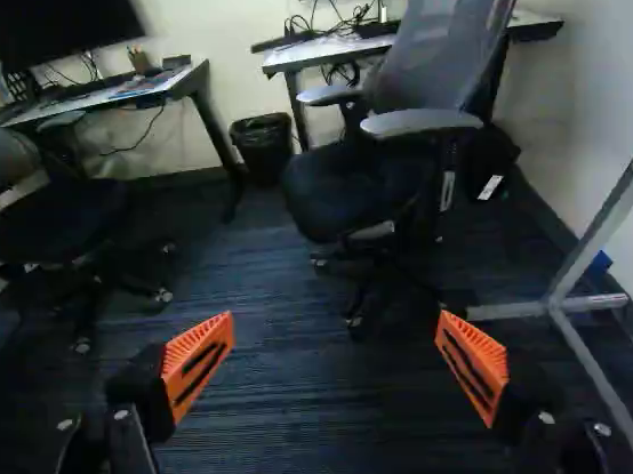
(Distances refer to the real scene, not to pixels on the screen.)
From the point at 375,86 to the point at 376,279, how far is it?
74.2cm

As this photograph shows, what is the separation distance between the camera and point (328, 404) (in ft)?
2.846

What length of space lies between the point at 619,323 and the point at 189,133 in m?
2.455

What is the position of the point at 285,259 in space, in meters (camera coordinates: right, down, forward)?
(-0.162, 0.121, 1.409)

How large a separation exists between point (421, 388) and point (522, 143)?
1.350 m

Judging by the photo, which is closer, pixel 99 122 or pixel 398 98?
pixel 398 98

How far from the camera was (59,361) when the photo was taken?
1172 mm

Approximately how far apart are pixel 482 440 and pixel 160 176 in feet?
8.058

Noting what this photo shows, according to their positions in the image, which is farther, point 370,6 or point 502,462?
point 370,6

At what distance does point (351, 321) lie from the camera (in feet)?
3.460

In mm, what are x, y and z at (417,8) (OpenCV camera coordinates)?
(281, -632, 783)

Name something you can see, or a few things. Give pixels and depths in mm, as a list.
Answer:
- bin [263, 145]: 1761 mm
- office chair [382, 166]: 872 mm

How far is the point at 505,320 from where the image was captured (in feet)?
3.164

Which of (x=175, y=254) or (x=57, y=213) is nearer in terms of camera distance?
(x=57, y=213)

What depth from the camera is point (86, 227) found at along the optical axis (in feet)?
3.278

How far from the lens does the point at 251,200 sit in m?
1.876

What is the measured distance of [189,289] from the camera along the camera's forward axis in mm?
1366

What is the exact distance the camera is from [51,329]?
1.319 metres
